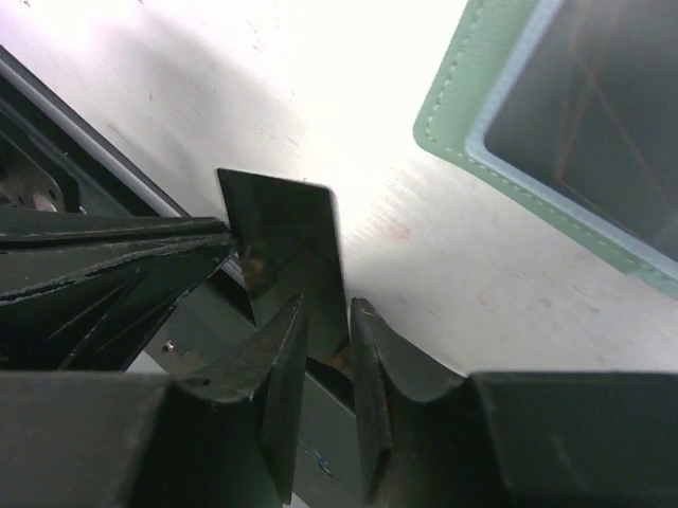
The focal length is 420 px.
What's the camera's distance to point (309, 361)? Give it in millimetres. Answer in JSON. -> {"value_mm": 196}
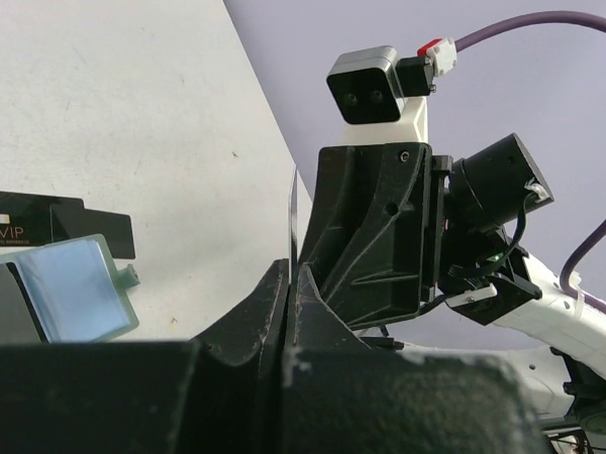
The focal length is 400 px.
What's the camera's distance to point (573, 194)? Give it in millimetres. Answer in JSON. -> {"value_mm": 625}
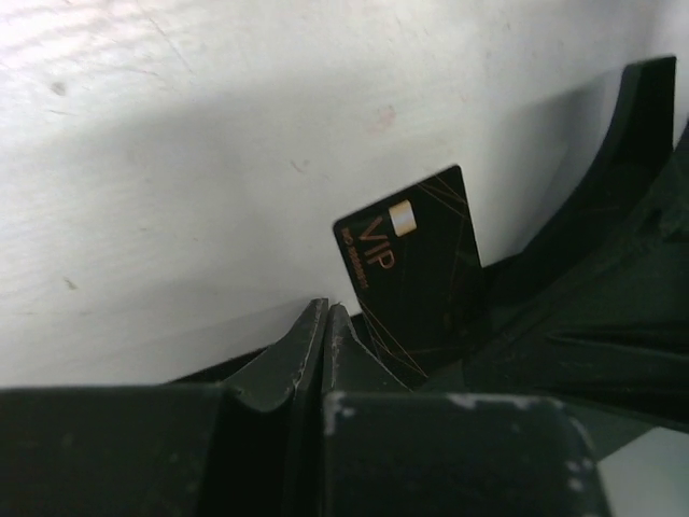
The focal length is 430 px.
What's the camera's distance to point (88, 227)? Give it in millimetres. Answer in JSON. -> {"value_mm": 115}
